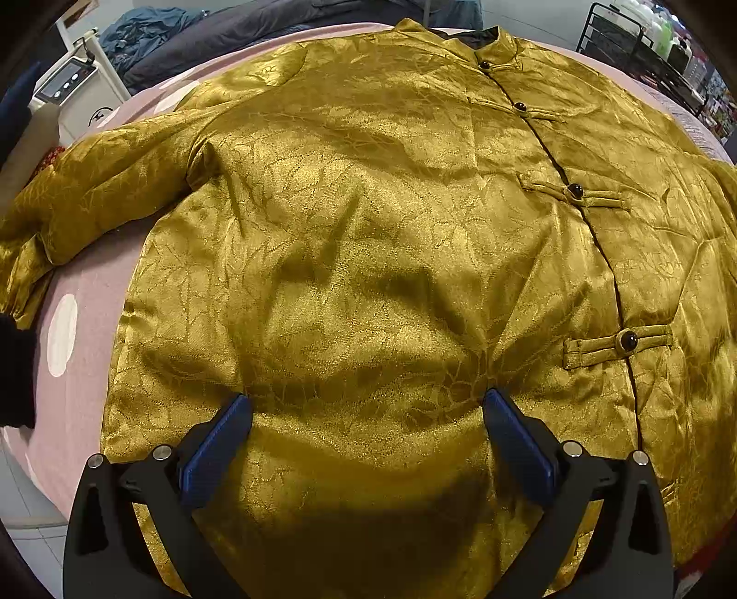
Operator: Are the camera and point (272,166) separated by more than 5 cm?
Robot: Yes
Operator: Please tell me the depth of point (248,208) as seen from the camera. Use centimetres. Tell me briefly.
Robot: In this image, the depth of point (248,208) is roughly 11.5 cm.
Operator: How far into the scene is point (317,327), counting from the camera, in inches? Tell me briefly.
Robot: Looking through the camera, point (317,327) is about 4.0 in away.
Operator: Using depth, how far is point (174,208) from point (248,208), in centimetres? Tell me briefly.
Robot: A string stretched from point (174,208) to point (248,208) would measure 7.6 cm.
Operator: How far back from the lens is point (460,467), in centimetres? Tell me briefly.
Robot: The distance between the lens and point (460,467) is 9.0 cm.
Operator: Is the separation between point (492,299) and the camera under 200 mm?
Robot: Yes
